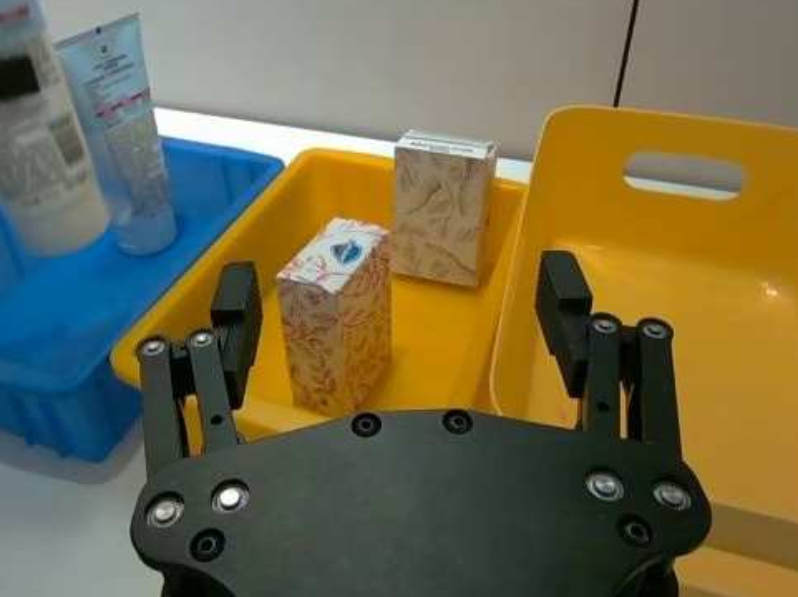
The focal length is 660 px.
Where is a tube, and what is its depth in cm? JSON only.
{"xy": [102, 57], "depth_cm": 43.6}
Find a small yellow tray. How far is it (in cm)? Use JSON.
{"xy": [442, 322], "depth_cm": 44.2}
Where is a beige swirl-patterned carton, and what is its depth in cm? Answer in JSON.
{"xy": [334, 289], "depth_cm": 31.7}
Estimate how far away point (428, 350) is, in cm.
42.1
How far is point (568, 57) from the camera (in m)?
0.577
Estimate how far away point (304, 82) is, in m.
0.675
